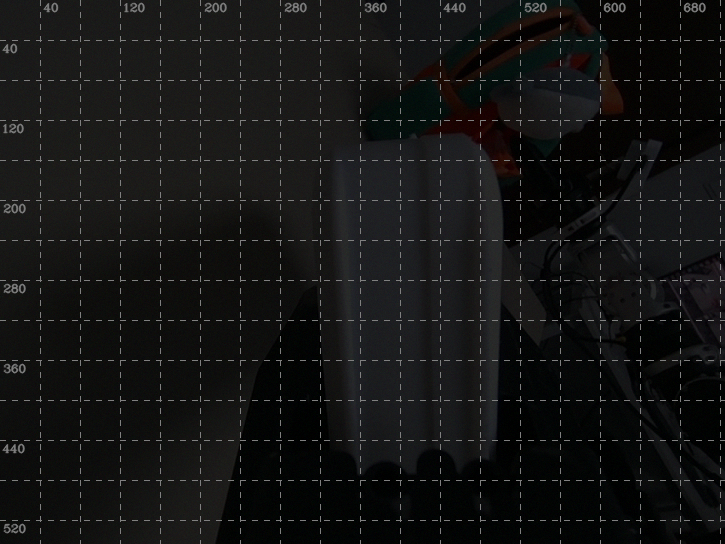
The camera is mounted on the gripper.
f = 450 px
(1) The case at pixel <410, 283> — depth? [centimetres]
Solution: 7.2
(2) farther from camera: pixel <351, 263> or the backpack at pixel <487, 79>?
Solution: backpack at pixel <487, 79>
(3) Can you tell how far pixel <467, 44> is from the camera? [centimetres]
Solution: 47.3
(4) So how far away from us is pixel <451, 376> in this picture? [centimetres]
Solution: 7.3
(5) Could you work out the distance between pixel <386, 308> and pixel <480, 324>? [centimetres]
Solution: 1.5
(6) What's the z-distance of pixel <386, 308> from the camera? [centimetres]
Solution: 7.2
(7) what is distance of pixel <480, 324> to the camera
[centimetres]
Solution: 7.2
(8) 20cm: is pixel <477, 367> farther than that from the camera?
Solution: no
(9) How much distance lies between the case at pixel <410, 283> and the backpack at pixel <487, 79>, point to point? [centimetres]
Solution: 44.3
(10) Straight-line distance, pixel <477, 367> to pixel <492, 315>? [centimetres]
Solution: 0.9
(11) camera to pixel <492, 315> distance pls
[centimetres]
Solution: 7.2
